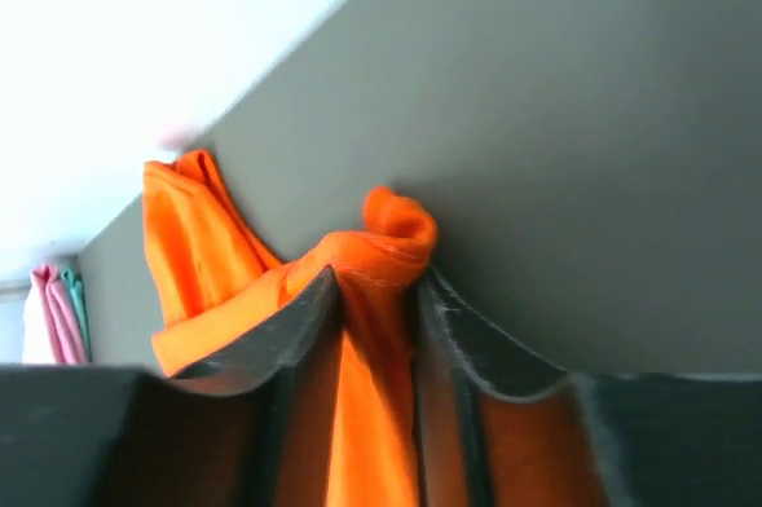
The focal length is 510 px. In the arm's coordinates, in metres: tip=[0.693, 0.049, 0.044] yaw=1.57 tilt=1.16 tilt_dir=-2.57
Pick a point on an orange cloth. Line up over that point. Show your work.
Orange cloth: at (219, 280)
Going straight down, the gripper lands at: (410, 266)
Offset right in the picture ≈ -0.112 m
Offset up in the picture ≈ -0.016 m
Picture right, in the arm's axes = (cos(yaw), sin(yaw)) = (cos(1.57), sin(1.57)) = (0.001, 1.000)
Picture up, in the arm's axes = (-sin(yaw), cos(yaw)) = (-1.000, 0.001)
Move = offset right · picture right + offset up · picture up = -0.112 · (0.001, 1.000) + (-0.016) · (-1.000, 0.001) = (0.016, -0.112) m
Goal = tip + move = (0.693, 0.049) + (0.016, -0.112) = (0.709, -0.063) m
Distance to move = √(0.016² + (-0.112)²) = 0.113 m
Lined up before the move (within 0.02 m)? 0.113 ≥ 0.02, so no
